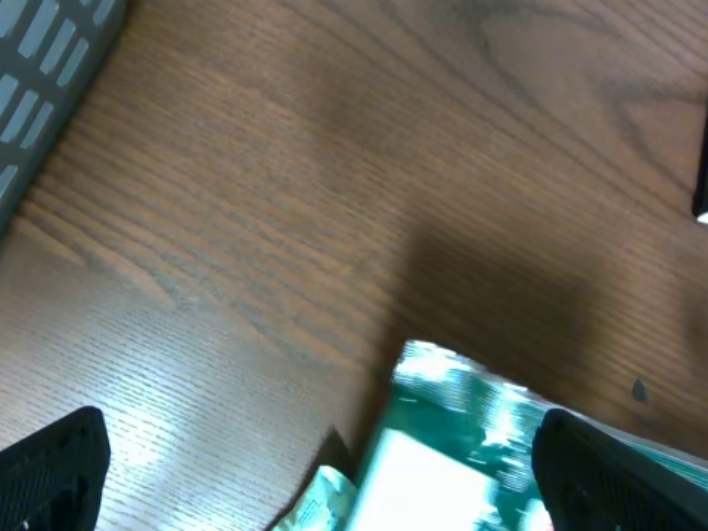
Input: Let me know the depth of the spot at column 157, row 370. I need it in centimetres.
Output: The distance between the camera and the spot at column 157, row 370 comes out to 29.2 centimetres.
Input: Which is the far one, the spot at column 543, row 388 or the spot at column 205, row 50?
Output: In terms of distance to the camera, between the spot at column 543, row 388 and the spot at column 205, row 50 the larger belongs to the spot at column 543, row 388.
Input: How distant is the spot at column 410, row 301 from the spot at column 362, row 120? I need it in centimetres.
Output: The distance separating the spot at column 362, row 120 and the spot at column 410, row 301 is roughly 12.1 centimetres.
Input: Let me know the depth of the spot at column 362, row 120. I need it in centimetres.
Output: The image puts the spot at column 362, row 120 at a depth of 30.9 centimetres.
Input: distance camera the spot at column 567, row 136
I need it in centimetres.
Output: The camera sees the spot at column 567, row 136 at a depth of 33.3 centimetres.
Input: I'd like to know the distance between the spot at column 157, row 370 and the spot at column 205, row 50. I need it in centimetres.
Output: As the crow flies, the spot at column 157, row 370 to the spot at column 205, row 50 is 20.2 centimetres.
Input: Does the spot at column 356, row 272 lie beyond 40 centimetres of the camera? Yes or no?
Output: no
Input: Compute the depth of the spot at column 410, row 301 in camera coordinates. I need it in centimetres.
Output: The camera sees the spot at column 410, row 301 at a depth of 31.8 centimetres.
